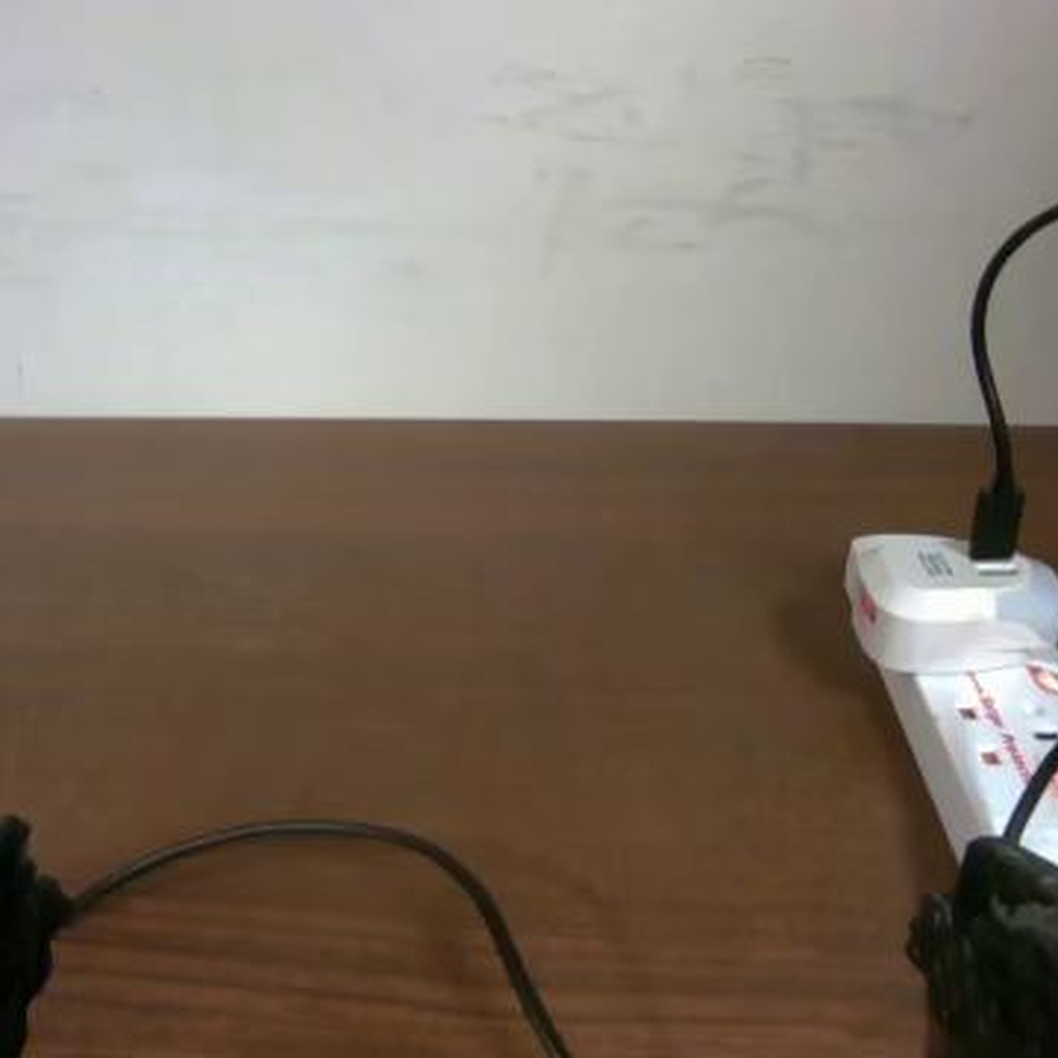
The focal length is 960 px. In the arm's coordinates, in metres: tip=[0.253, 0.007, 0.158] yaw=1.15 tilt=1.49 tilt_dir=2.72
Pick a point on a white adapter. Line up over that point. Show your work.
White adapter: at (956, 618)
Where the gripper would land: below the picture
Error right in the picture ~ 0.157 m
Error up in the picture ~ 0.214 m
Picture right, in the arm's axes = (cos(yaw), sin(yaw)) = (cos(1.15), sin(1.15)) = (0.408, 0.913)
Picture up, in the arm's axes = (-sin(yaw), cos(yaw)) = (-0.913, 0.408)
Move = error right * picture right + error up * picture up = 0.157 * (0.408, 0.913) + 0.214 * (-0.913, 0.408) = (-0.131, 0.231) m
New position = tip + move = (0.253, 0.007) + (-0.131, 0.231) = (0.122, 0.238) m
Distance to move = sqrt((-0.131)**2 + 0.231**2) = 0.266 m
Lined up before the move (within 0.02 m)? 0.266 >= 0.02, so no
